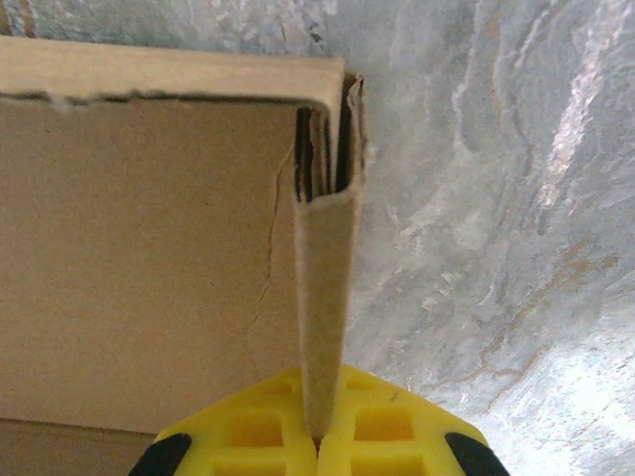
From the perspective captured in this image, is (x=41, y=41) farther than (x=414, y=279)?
No

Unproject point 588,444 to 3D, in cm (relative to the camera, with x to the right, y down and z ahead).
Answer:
(11.7, 8.9, 17.5)

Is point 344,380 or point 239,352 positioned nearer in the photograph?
point 344,380

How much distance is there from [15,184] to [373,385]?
0.087 metres

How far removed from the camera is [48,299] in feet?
0.360

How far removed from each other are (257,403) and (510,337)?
90 millimetres

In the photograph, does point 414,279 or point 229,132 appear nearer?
point 229,132

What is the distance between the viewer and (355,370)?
0.088 meters

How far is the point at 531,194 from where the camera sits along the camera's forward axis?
93mm

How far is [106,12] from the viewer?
71 millimetres

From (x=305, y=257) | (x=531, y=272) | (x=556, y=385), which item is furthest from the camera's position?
(x=556, y=385)

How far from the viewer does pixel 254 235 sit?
0.092 m

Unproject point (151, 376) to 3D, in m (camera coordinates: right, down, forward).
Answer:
(-0.053, 0.045, 0.129)

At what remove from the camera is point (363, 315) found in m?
0.124

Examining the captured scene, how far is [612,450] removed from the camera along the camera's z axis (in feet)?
0.583

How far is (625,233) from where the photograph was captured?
3.89 inches

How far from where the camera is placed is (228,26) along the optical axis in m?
0.072

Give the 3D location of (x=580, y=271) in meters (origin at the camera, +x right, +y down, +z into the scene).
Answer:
(0.070, 0.009, 0.108)

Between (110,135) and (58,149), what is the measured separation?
0.48 inches

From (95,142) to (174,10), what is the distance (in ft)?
0.096

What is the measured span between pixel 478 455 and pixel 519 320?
0.075 m

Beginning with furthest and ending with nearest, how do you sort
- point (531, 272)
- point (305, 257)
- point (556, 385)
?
point (556, 385) > point (531, 272) > point (305, 257)
